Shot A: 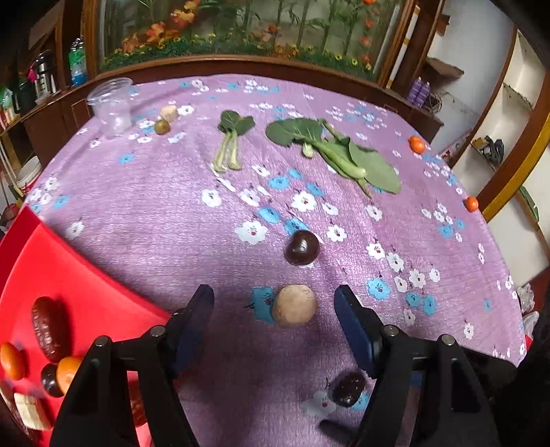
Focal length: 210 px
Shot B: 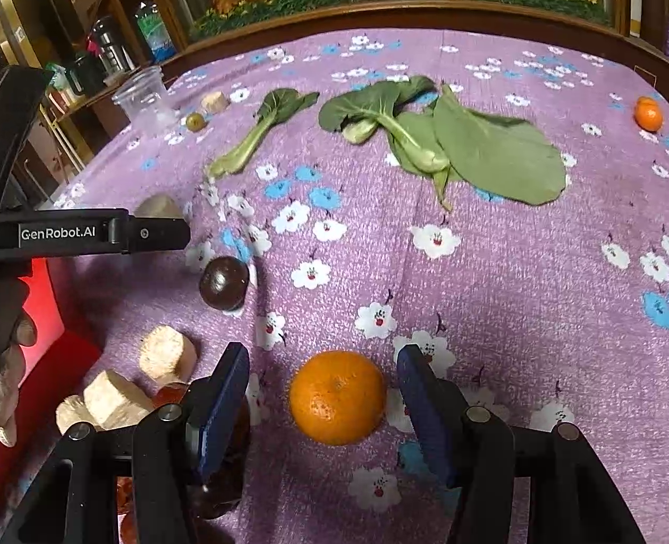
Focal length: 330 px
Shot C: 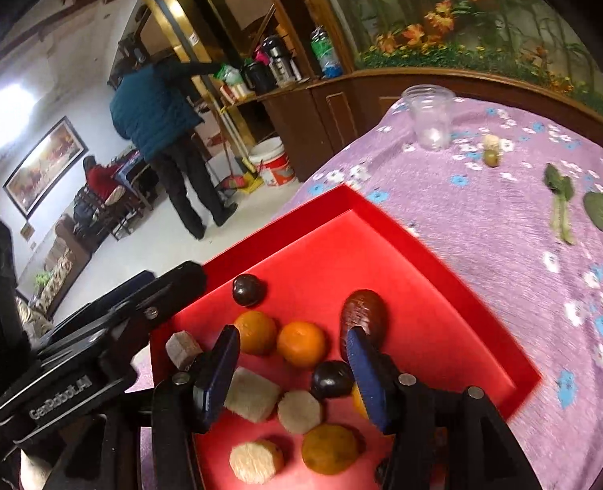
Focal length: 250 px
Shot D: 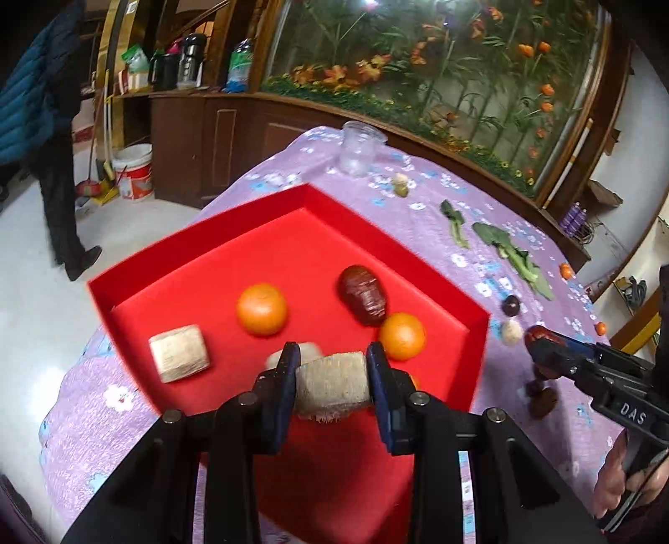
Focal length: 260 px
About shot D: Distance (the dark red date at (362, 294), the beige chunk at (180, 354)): 13.2 cm.
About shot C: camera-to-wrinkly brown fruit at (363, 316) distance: 14.5 cm.
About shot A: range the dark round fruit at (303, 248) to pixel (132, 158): 23.7 cm.
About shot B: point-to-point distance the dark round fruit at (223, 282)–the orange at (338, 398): 8.7 cm.
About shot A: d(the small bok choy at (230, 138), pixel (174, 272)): 18.9 cm.
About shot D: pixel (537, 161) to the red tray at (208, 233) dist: 175.1 cm.
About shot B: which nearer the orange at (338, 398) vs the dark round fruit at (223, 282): The orange.
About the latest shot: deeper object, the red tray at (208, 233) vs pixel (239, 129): Pixel (239, 129).
